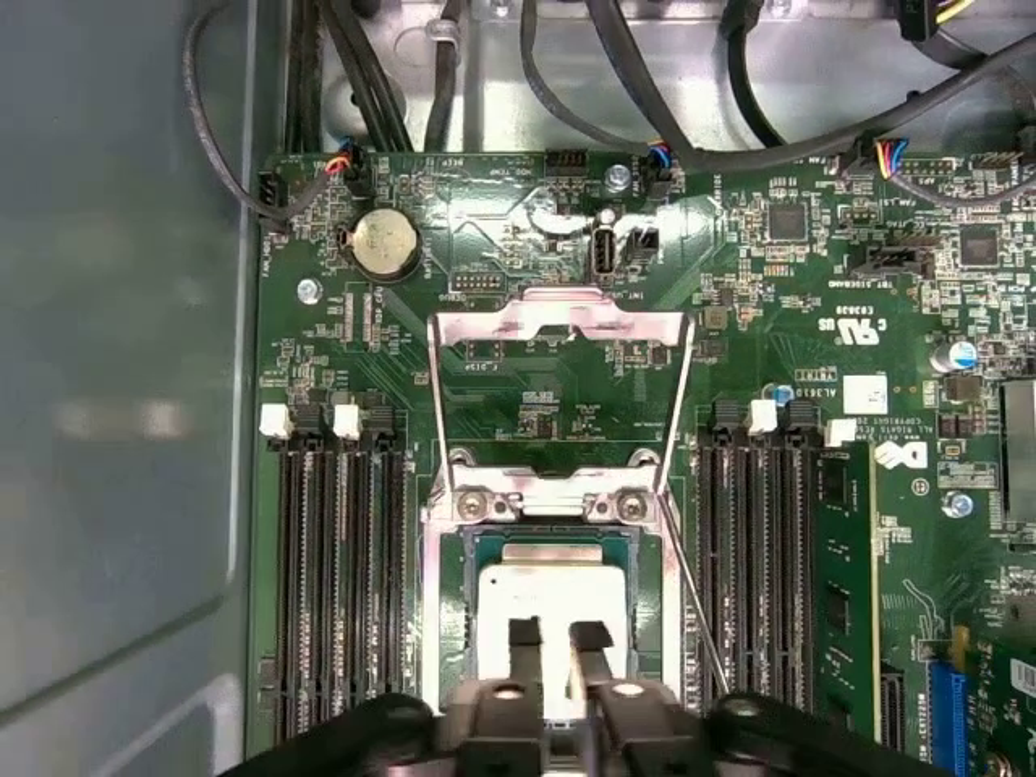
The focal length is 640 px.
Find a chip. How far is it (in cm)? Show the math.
Location: (980, 246)
Endpoints: (979, 225), (979, 266)
Apparent span = 266 − 225 = 41 px
Real span ≈ 1.2 cm
Distance from the camera = focal length × real span ÷ apparent span = 640 × 1.2 ÷ 41 = 18.7 cm
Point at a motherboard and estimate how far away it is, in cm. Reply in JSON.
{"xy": [530, 356], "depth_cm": 19.4}
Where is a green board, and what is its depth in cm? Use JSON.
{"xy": [782, 259], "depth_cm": 19.5}
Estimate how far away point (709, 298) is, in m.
0.19
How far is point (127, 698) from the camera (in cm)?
13.8
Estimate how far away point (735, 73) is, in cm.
20.3
